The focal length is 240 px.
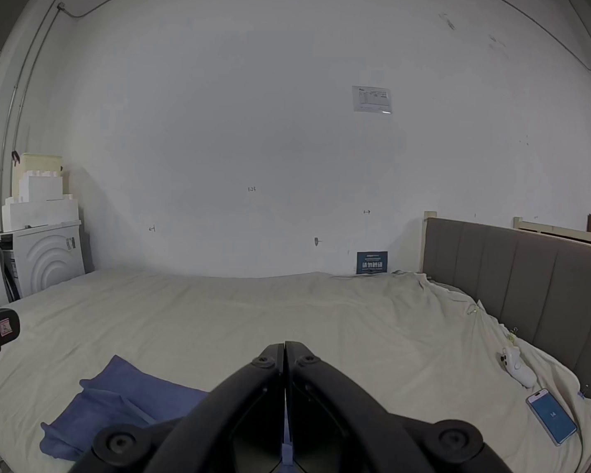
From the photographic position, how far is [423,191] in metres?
1.17

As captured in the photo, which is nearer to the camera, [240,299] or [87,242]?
[240,299]

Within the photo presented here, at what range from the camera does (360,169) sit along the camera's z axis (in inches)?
46.22

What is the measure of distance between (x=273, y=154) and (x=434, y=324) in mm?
1045

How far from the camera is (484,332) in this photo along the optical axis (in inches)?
18.99

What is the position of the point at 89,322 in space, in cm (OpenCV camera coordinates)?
(-69.7, 28.6, 55.8)

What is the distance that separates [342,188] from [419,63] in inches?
38.44

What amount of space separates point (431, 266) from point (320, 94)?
104.6 centimetres

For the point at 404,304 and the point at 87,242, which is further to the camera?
the point at 87,242

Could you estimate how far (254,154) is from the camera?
1.18 metres

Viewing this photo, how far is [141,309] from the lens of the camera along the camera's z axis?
0.71m

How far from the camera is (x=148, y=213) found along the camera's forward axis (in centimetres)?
123.5

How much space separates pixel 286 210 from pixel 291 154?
293 mm

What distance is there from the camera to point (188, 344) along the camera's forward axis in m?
0.55

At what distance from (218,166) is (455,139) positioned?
138.5cm

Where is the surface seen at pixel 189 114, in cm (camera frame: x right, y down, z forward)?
(-60.8, -71.3, 115.5)

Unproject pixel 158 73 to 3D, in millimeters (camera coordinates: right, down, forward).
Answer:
(-875, -1067, 1114)

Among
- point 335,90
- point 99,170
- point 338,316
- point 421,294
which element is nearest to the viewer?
point 338,316

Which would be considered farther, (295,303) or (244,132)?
(244,132)

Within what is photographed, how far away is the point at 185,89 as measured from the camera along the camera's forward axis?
3.716 ft

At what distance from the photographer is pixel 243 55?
43.14 inches

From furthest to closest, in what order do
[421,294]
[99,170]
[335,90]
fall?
[99,170], [335,90], [421,294]

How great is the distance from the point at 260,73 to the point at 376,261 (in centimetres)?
123.1
